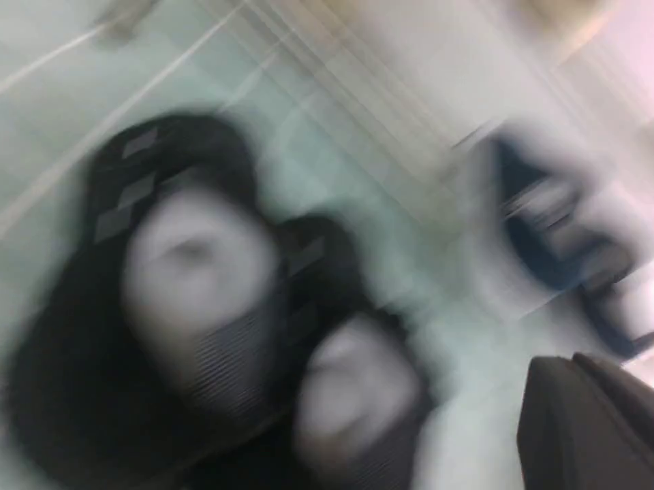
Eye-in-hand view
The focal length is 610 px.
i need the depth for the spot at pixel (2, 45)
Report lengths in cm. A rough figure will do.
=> 35
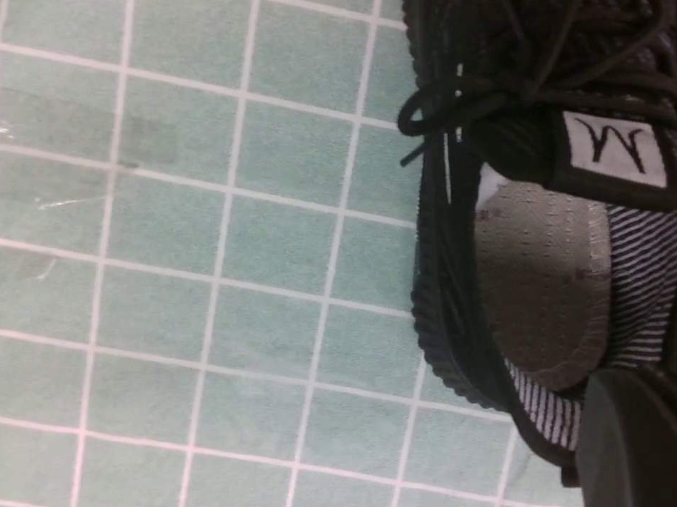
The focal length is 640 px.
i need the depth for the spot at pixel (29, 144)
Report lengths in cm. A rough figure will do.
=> 28
